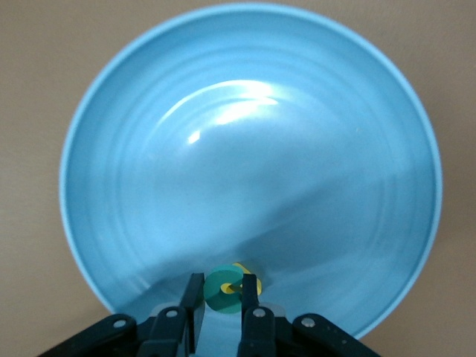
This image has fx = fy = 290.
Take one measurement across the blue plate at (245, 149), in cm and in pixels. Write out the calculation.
Real size ~ 19.1 cm
Edges: (63, 152), (441, 181)
Size in the image = sqrt((441 - 63)**2 + (181 - 152)**2) = 379 px
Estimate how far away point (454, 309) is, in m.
0.187
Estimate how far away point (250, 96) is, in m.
0.157
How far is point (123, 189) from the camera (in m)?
0.164
